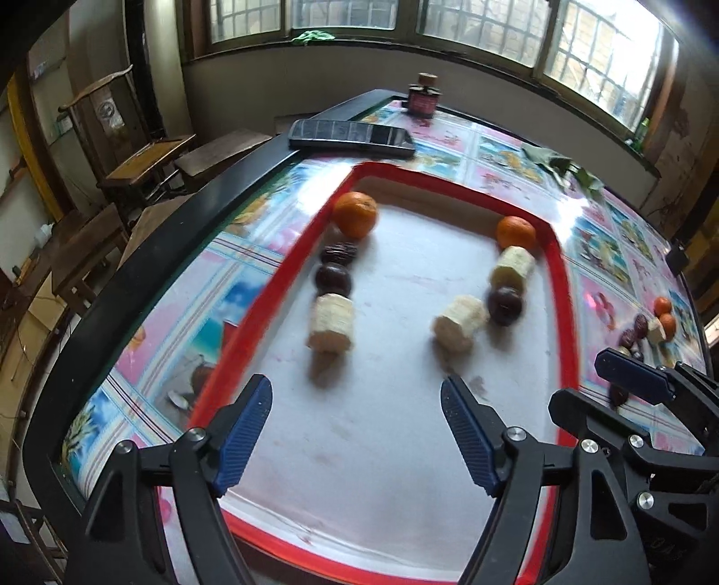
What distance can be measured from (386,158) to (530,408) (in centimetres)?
30.7

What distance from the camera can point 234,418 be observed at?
7.8cm

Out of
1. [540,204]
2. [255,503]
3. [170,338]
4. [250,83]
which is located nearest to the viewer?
[255,503]

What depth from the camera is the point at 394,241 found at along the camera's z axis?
0.722ft

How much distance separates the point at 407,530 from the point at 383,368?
9.8cm

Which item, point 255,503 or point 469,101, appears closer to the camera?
point 255,503

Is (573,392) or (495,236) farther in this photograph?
(495,236)

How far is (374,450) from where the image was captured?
0.442 ft

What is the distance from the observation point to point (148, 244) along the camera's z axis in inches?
8.01

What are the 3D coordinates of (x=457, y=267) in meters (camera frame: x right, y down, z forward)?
(0.080, -0.030, 0.209)

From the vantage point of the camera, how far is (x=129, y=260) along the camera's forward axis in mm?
192

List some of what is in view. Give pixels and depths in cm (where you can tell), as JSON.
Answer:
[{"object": "desk", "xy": [148, 251], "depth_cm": 19.9}, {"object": "wooden chair", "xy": [130, 149]}]

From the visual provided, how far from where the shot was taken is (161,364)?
0.502 feet

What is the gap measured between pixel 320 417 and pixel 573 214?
1.361 feet

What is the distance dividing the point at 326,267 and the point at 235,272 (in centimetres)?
7.8

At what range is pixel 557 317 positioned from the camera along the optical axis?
0.179 m

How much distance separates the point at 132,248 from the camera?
56.8 centimetres

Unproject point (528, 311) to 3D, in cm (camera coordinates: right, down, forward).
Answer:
(13.7, 0.6, 19.1)
